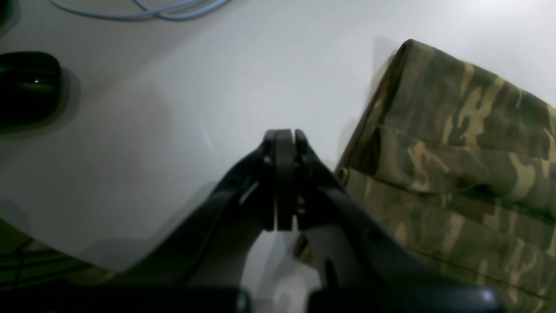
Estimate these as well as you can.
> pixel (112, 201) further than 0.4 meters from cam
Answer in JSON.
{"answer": false}
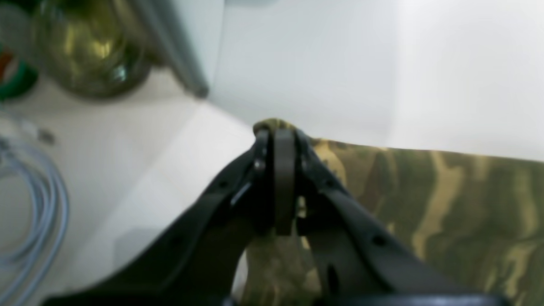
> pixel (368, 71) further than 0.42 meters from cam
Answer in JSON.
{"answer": false}
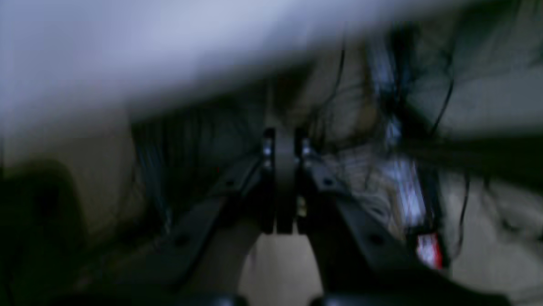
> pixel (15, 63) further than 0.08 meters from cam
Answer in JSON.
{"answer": true}
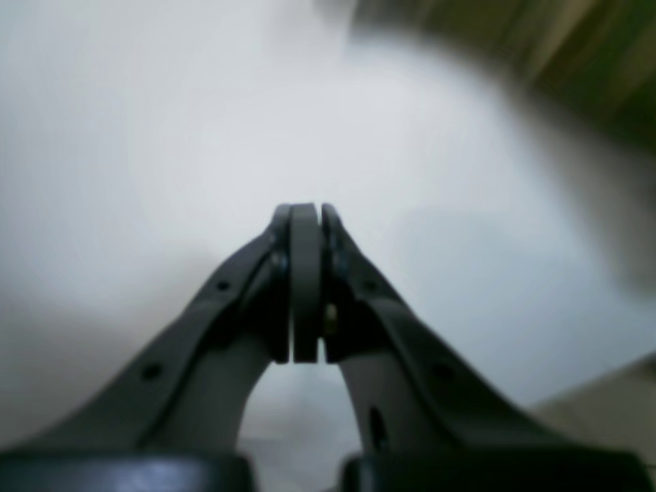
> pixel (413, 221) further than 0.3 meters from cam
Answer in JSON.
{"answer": false}
